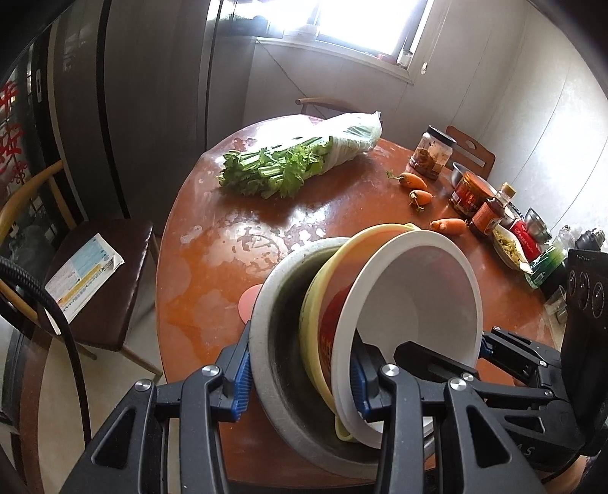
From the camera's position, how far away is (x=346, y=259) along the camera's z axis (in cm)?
10.5

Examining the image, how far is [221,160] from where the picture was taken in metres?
0.363

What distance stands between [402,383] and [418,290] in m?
0.080

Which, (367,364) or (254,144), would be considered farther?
(254,144)

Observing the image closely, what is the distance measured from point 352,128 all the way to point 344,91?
3.125 ft

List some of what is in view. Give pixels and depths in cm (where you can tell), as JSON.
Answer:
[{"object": "white bowl", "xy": [418, 289], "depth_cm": 13.4}, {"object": "grey bowl", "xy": [262, 315], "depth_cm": 10.0}, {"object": "yellow bowl", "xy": [327, 268]}, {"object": "round table", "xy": [212, 243], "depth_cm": 25.5}]

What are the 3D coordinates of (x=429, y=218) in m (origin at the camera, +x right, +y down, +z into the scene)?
(0.258, -0.096, 0.415)

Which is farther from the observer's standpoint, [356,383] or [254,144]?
[254,144]

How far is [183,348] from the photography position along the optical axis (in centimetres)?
17.9

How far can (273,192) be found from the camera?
0.317 metres

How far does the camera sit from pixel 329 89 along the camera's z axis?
1044 mm

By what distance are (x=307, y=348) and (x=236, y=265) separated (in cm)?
17.4

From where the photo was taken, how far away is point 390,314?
13.5 centimetres

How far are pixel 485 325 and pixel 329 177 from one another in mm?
375

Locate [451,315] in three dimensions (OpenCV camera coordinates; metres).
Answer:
(0.096, 0.032, 0.124)

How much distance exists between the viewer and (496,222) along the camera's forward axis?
0.387m

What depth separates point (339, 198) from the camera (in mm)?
367

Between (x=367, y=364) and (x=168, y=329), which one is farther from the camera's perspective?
(x=168, y=329)
